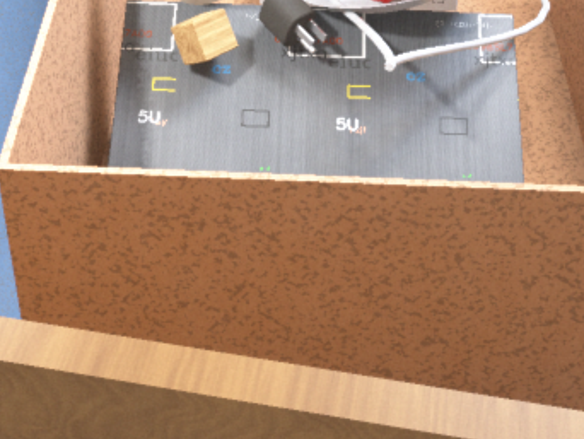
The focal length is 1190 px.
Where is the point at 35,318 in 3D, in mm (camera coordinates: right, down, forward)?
(-149, 57, 693)

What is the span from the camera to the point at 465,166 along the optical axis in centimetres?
83.9

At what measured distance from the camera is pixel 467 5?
1.13 metres

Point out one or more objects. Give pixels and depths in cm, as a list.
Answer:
- plug [289, 17]: 84.5 cm

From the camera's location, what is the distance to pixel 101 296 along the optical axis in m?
0.68

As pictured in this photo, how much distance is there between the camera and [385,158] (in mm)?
840

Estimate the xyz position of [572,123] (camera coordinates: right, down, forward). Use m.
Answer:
(0.236, -0.081, 1.004)

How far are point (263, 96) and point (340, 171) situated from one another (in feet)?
0.27

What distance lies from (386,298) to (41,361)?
0.28 meters

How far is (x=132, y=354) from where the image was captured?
1.446 ft

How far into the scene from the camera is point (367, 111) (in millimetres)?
854

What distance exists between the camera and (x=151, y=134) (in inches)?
33.17

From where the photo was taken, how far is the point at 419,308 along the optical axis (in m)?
0.68
